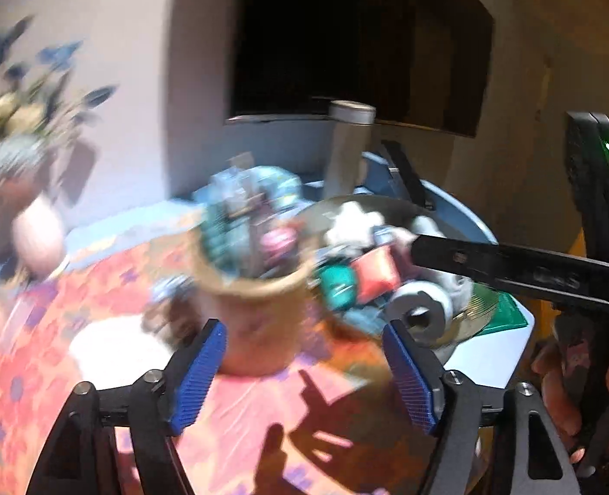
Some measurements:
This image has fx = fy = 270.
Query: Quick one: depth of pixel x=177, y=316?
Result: 22.4 cm.
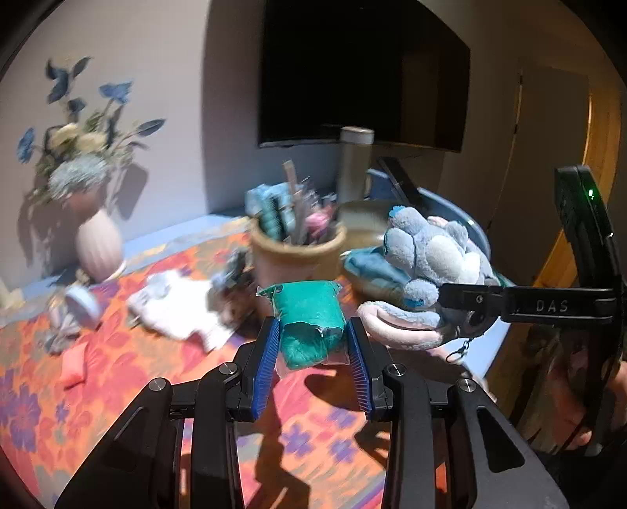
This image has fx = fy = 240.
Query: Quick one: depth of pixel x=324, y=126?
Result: 46.5 cm.
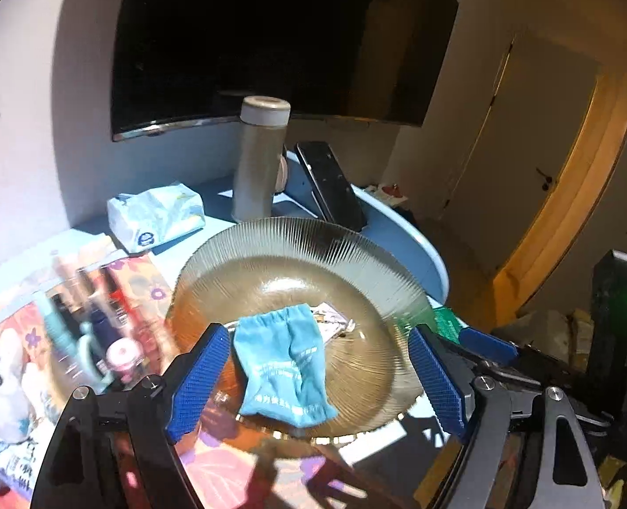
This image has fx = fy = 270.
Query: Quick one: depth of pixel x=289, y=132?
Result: 60.0 cm.
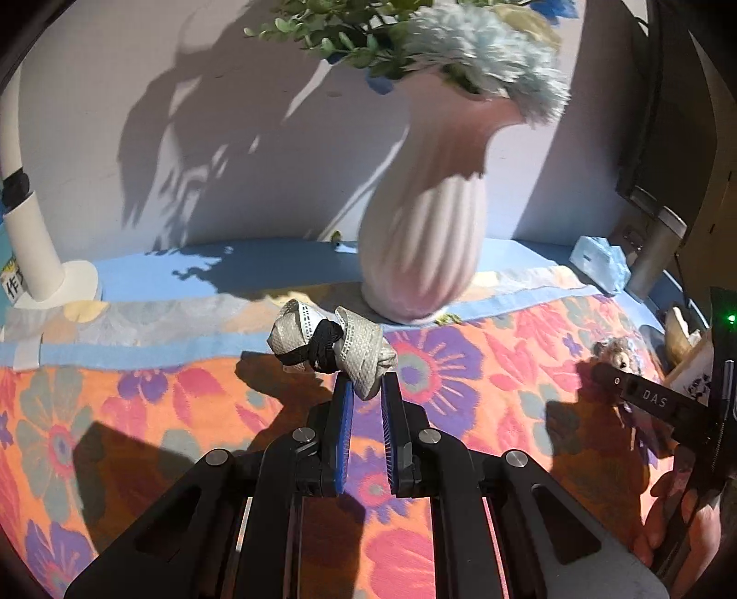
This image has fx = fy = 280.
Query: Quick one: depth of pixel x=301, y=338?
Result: 12.0 cm.
